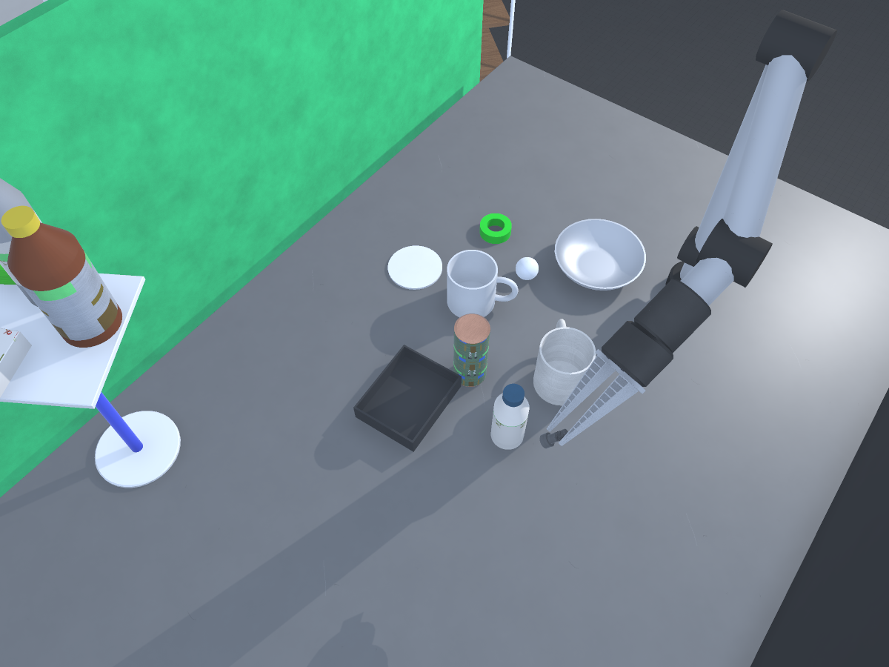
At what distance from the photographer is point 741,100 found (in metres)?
2.74

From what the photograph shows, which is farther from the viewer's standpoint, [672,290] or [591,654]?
[591,654]

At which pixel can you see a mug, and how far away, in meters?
(563, 357), 1.185 meters

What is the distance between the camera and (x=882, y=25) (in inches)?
118.09

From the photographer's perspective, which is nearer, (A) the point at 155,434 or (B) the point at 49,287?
(B) the point at 49,287

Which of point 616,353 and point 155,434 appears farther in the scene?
point 155,434

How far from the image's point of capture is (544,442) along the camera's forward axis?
3.017 feet

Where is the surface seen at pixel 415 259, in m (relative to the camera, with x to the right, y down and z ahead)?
(-0.052, -0.131, 1.311)

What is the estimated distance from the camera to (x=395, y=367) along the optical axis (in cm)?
118.5

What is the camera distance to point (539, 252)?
1.32m

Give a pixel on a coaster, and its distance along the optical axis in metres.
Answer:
(415, 267), 1.301 metres

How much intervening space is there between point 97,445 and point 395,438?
1.471 feet

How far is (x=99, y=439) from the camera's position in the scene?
3.680ft

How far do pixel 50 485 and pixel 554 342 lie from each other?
779 millimetres

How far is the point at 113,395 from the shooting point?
128.9 cm

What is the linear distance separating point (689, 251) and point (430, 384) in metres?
0.47

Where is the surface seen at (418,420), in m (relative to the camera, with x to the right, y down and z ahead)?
(-0.039, 0.134, 1.135)

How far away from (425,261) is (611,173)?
42.3cm

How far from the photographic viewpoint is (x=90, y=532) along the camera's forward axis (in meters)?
1.04
